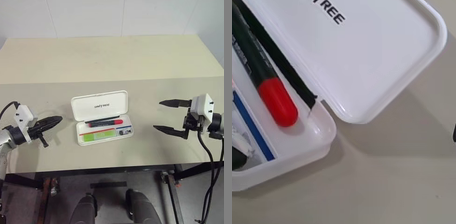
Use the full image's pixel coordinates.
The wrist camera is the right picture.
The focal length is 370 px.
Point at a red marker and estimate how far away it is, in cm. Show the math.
Position in the image: (254, 63)
Edge pixels: (245, 69), (266, 56)
Size in pixels = √((266 − 245)² + (69 − 56)²) = 25 px
True size ≈ 2.0 cm
Depth = focal length × true size ÷ size in pixels = 370 × 2.0 ÷ 25 = 29.6 cm
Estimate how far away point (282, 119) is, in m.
0.259
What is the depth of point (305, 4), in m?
0.302
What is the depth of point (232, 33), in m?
0.301
